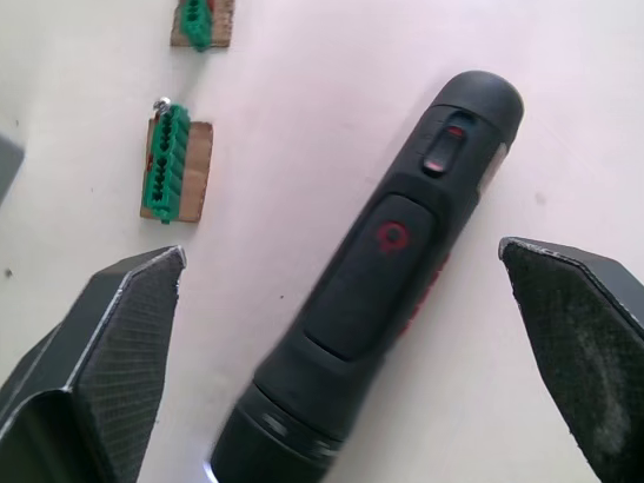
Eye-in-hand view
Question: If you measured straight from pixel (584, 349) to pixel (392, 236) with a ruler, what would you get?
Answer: 7.7 centimeters

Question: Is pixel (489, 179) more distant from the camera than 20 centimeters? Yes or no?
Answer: no

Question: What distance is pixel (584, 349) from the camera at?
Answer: 7.5 centimeters

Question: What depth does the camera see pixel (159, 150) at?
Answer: 18.0 centimeters

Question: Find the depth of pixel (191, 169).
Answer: 18.6 centimeters

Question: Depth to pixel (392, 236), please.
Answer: 14.6 centimeters

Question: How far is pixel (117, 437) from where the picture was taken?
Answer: 6.7 centimeters

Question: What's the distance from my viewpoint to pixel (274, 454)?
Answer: 13.7 centimeters

